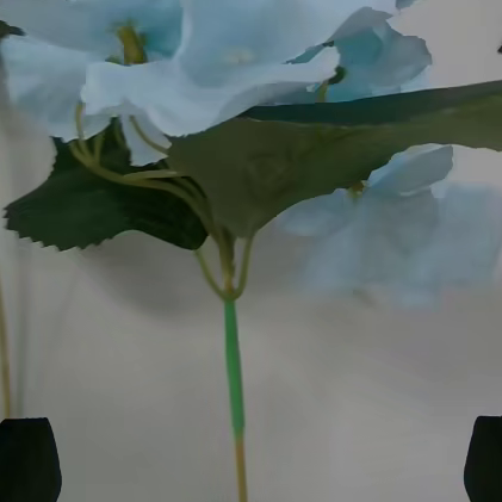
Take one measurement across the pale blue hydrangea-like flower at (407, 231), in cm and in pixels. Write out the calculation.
Actual span: about 8.4 cm
Edges: (303, 276), (500, 193)
Apparent span = sqrt((500 - 303)^2 + (276 - 193)^2) = 214 px
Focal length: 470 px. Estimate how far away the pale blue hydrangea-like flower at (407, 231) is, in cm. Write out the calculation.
Distance from the camera = focal length * actual span / apparent span = 470 * 8.4 / 214 = 18.4 cm
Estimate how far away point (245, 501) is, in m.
0.186
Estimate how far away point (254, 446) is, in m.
0.188
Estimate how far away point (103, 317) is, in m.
0.211
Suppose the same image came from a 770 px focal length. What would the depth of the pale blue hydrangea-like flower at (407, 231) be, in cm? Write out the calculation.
Distance from the camera = focal length * actual span / apparent span = 770 * 8.4 / 214 = 30.2 cm
